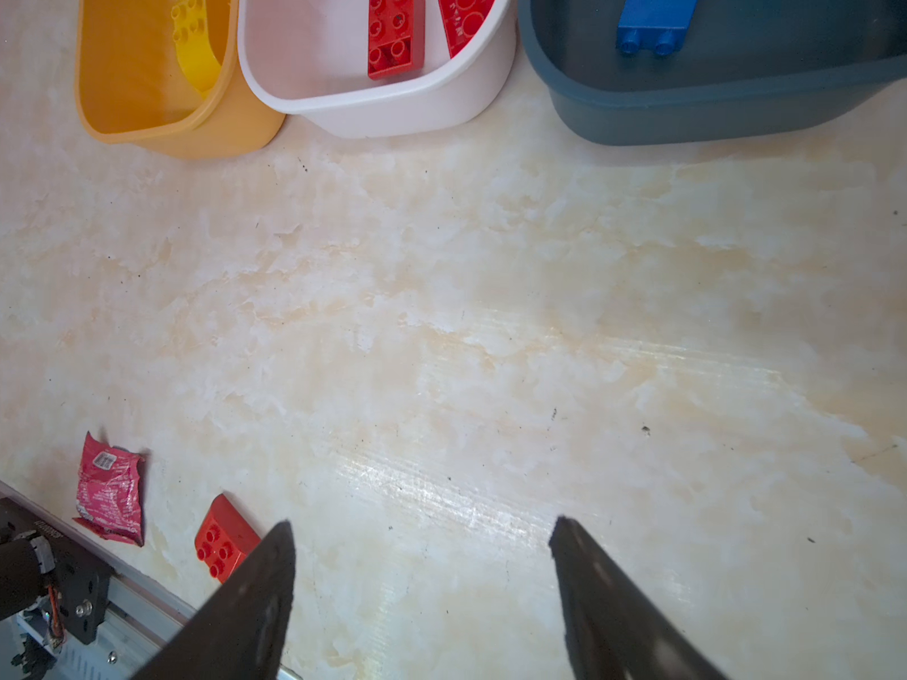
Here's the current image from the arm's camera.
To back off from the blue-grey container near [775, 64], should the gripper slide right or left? Left
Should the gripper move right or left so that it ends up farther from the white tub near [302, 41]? Right
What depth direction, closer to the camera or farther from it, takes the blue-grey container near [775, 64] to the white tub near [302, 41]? Farther
